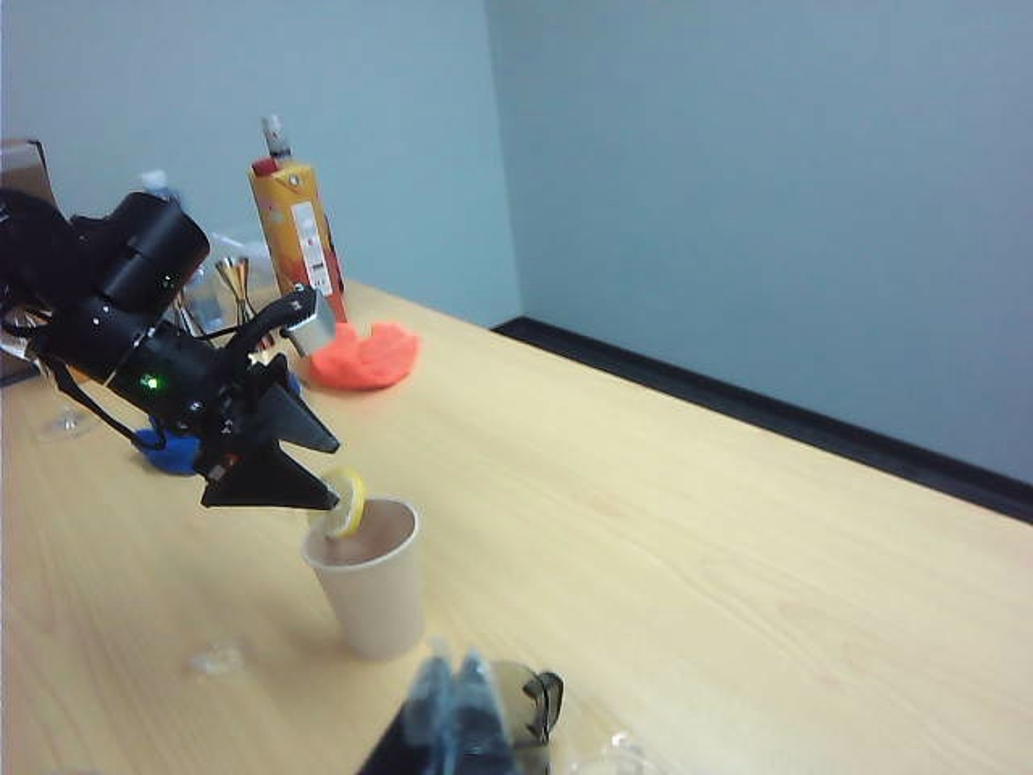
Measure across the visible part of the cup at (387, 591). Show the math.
True size: about 8.8 cm
Edges: (357, 529), (413, 644)
Size in the image = sqrt((413 - 357)^2 + (644 - 529)^2) = 128 px
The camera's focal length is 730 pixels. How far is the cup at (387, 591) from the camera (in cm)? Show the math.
Depth = focal length * true size / size in the image = 730 * 8.8 / 128 = 50.2 cm
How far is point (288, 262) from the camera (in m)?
1.016
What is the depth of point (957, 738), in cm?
41.2
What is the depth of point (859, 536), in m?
0.568
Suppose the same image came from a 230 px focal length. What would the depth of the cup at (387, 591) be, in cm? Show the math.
Depth = focal length * true size / size in the image = 230 * 8.8 / 128 = 15.8 cm
